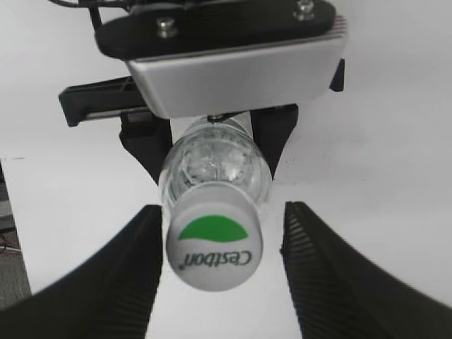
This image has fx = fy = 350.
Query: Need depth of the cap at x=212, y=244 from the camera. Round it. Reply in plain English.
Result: Close to 11cm.
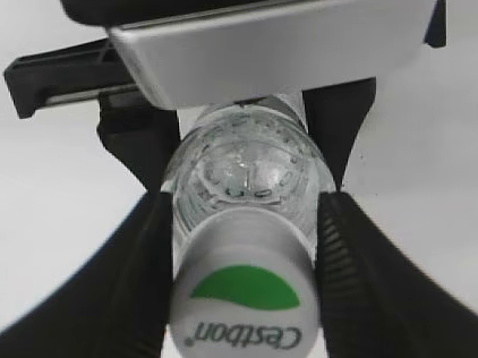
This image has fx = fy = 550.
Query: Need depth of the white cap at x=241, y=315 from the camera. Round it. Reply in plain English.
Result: Close to 11cm.
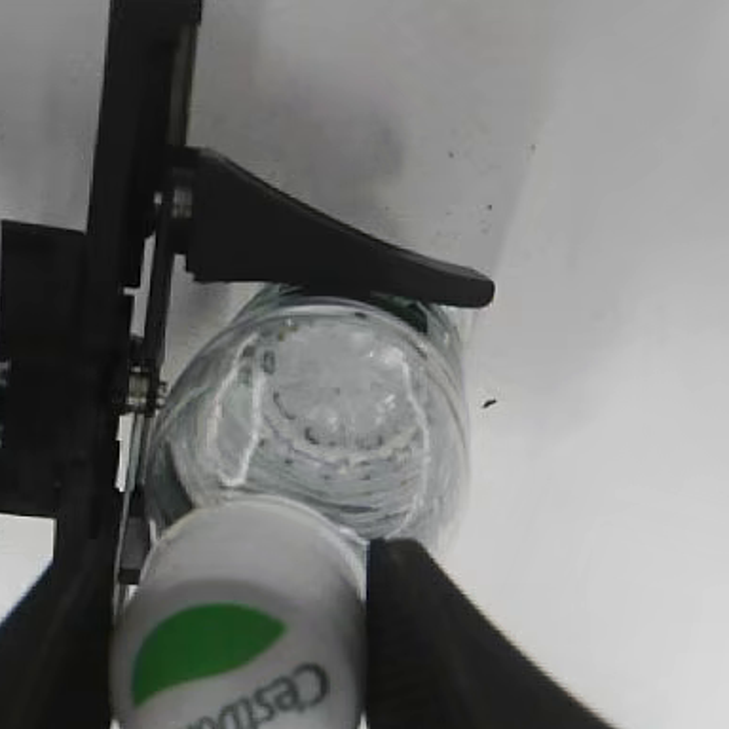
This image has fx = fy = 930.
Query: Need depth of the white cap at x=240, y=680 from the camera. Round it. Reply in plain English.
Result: Close to 11cm.
